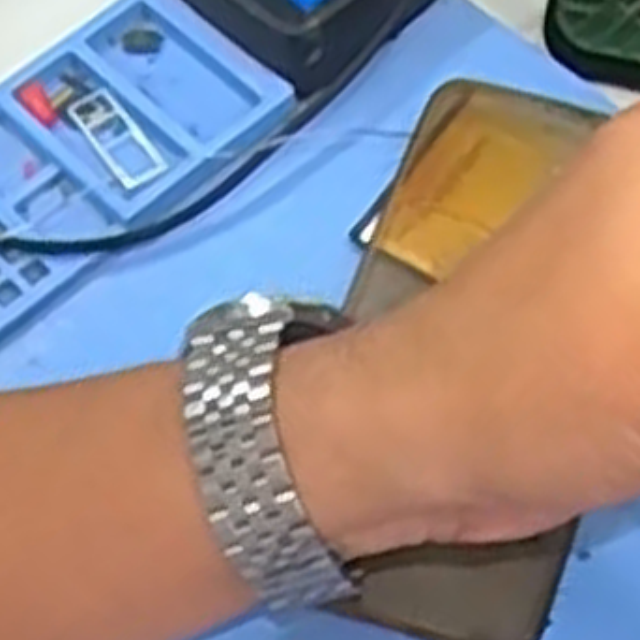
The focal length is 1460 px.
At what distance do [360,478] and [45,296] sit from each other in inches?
6.11

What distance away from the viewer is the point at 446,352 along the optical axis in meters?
0.30

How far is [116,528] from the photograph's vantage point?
314 millimetres

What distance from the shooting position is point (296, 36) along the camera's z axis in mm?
439

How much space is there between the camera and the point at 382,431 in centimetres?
29.9

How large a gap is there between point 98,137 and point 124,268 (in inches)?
1.93

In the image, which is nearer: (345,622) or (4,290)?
(345,622)

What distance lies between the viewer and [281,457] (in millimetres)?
309

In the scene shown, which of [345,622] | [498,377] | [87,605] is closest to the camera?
[498,377]

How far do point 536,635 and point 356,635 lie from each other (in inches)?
1.79

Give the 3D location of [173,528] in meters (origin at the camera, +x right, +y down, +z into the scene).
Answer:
(-0.032, 0.045, 0.315)

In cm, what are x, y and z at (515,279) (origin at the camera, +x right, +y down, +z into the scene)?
(4.0, -0.8, 29.7)

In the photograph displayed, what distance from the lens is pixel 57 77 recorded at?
462 millimetres

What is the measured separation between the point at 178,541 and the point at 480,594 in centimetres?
9.5

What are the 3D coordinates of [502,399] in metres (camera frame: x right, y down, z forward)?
(0.036, 0.016, 0.288)

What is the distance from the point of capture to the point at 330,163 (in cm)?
44.9

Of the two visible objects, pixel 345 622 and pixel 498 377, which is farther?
pixel 345 622

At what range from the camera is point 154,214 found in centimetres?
43.4

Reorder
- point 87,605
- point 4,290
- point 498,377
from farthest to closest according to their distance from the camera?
point 4,290 > point 87,605 > point 498,377

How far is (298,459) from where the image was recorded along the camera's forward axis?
307 millimetres

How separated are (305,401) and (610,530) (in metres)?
0.12

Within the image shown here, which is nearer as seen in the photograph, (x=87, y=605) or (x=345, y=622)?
(x=87, y=605)

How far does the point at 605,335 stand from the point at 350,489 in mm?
62
